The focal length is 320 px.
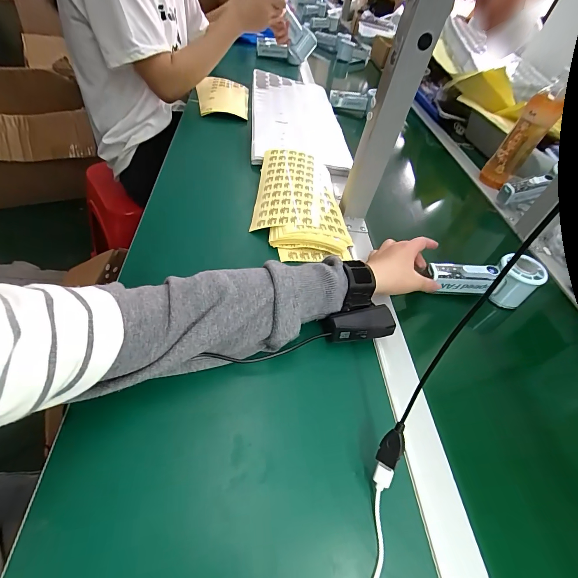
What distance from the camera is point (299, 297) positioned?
0.33 meters

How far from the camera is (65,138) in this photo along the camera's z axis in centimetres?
134.1

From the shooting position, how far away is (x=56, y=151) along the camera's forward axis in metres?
1.30

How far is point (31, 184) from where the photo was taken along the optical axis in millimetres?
1387

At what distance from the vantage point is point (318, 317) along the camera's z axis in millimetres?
360

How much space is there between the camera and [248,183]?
23.98 inches

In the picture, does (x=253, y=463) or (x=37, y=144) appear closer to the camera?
(x=253, y=463)

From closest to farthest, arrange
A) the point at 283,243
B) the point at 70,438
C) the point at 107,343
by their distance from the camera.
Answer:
the point at 107,343 < the point at 70,438 < the point at 283,243

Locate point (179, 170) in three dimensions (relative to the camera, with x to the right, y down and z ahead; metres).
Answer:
(-0.210, -0.227, 0.622)

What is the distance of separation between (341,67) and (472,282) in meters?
1.17

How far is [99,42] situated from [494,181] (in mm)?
847

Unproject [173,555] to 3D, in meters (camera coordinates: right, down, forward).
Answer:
(-0.090, 0.208, 0.253)

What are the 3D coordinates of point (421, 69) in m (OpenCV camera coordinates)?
(0.154, -0.254, 0.376)

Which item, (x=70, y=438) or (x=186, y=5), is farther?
(x=186, y=5)

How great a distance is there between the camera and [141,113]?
726 mm

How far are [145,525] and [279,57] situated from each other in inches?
48.67

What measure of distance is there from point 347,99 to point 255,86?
0.24 meters

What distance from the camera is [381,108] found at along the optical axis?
41.8cm

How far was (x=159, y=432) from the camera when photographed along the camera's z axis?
0.29m

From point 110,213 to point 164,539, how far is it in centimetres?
86.9

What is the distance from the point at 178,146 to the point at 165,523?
1.953ft

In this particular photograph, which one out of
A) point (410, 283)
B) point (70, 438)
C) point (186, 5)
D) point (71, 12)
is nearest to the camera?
point (70, 438)

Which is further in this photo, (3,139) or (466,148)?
(3,139)
